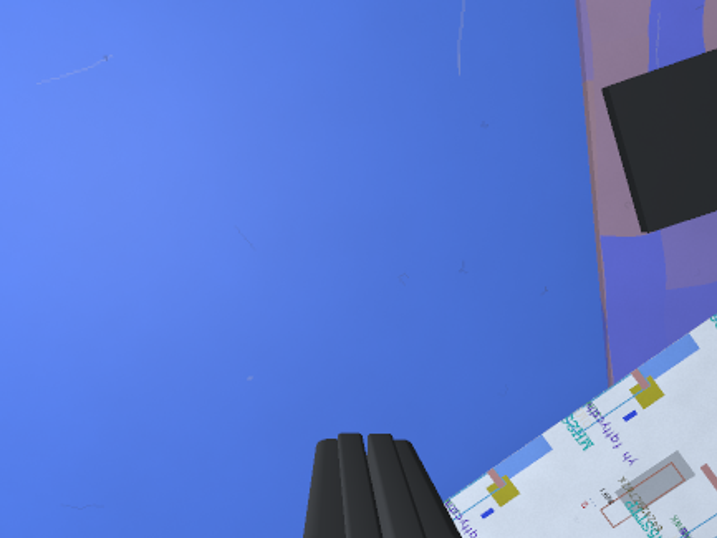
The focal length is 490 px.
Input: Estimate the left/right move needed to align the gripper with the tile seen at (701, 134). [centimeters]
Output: Should be 12.1 centimeters to the right.
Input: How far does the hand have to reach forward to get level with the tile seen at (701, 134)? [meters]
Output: Roughly 0.073 meters.
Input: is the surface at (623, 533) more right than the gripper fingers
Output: yes
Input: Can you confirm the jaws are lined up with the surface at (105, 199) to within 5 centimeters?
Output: no
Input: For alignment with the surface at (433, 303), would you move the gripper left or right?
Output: I'm going with right.
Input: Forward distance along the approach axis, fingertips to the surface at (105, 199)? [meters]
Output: Estimated 0.085 meters.
